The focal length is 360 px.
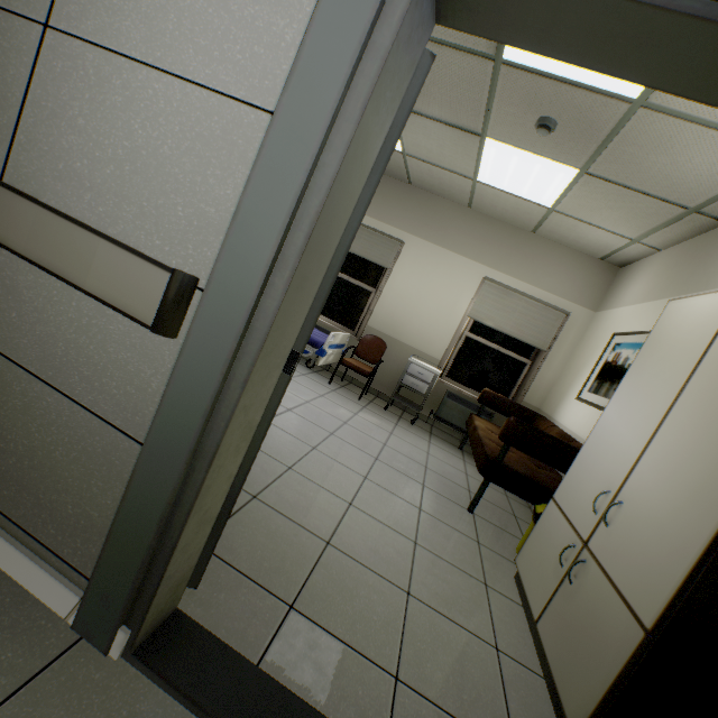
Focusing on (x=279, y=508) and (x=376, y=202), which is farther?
(x=376, y=202)

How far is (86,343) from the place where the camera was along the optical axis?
108cm

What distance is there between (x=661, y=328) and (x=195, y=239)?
8.54 feet

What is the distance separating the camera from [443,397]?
221 inches

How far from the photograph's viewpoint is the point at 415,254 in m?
5.75

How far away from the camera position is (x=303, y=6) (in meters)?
0.89

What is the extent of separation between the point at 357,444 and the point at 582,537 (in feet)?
6.75

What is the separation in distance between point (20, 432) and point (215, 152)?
1.08 meters

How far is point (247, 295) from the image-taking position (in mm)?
925

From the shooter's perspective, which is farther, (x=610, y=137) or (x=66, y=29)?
(x=610, y=137)

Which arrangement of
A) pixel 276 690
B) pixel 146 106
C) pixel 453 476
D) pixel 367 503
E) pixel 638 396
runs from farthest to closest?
pixel 453 476 → pixel 367 503 → pixel 638 396 → pixel 276 690 → pixel 146 106

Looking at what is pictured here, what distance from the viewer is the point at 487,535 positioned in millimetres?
2984

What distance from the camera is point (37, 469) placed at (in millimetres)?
1150

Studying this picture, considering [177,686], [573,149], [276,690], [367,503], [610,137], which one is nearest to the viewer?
[177,686]

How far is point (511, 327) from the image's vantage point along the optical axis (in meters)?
5.43

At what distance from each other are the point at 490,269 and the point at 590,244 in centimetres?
130

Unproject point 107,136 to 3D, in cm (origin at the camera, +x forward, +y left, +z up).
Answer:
(103, 72, 64)

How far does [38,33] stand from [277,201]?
3.17 feet

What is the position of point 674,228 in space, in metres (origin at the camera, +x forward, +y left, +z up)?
(3.60, -3.17, 1.31)

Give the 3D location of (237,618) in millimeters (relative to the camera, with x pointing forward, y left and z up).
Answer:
(1375, 466, -995)

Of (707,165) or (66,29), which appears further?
(707,165)

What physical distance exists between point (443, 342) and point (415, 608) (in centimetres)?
430

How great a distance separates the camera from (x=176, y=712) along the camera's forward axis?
104 centimetres
